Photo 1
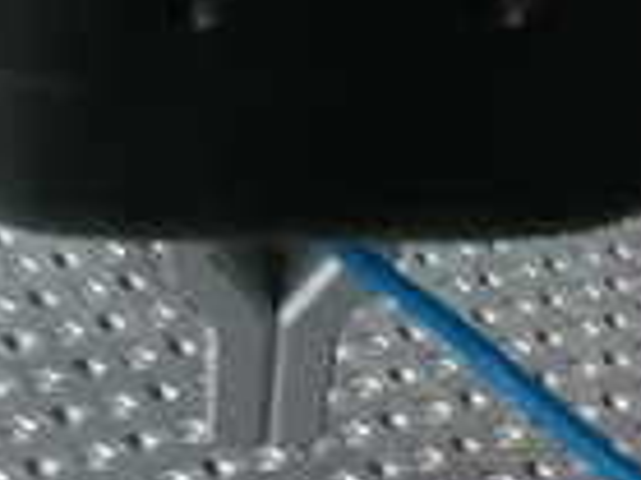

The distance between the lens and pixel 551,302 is 17.5 inches.
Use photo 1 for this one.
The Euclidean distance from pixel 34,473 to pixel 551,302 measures 7.3 inches.
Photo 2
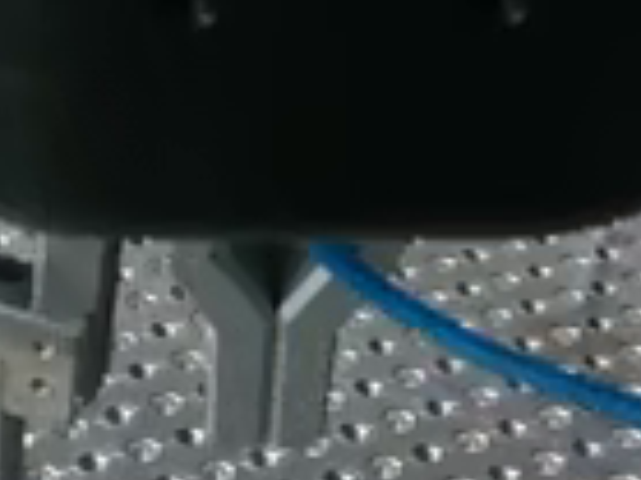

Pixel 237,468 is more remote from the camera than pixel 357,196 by 10.6 inches.
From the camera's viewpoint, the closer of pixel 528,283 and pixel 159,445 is pixel 159,445.
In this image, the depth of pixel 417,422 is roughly 15.2 inches.
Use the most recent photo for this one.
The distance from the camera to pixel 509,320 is 17.0 inches.
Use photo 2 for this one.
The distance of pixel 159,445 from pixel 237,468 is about 0.8 inches.
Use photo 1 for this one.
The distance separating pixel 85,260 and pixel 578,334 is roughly 5.9 inches.
